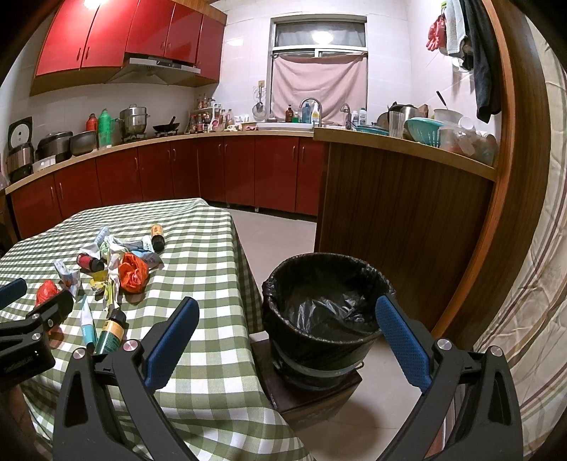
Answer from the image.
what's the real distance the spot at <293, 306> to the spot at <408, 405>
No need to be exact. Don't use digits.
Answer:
sixty-six centimetres
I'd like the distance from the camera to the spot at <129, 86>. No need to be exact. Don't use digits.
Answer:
one hundred twenty-six centimetres
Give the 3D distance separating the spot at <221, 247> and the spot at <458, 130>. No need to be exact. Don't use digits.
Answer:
sixty-seven centimetres
